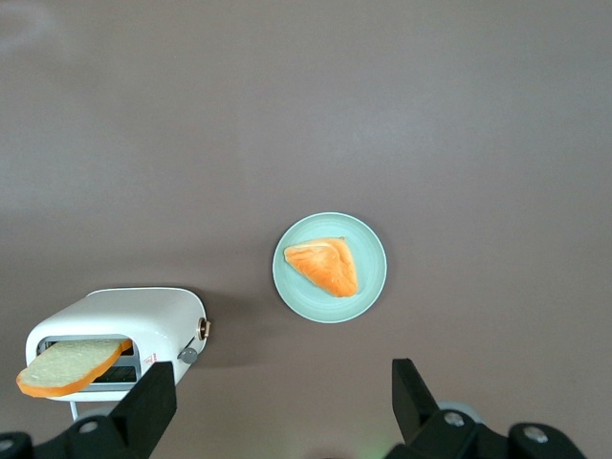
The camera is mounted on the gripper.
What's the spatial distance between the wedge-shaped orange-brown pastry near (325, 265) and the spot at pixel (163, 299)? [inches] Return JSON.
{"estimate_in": 10.8}

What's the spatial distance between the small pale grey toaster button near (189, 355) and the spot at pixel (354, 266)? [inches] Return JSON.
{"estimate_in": 12.0}

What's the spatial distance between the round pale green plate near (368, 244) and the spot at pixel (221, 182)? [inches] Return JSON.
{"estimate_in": 11.1}

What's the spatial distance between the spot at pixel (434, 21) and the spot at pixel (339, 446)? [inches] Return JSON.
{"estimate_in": 31.3}

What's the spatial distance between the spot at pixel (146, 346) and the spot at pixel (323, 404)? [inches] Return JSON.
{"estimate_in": 14.1}

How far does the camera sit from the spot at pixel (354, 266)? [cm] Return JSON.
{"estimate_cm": 65.3}

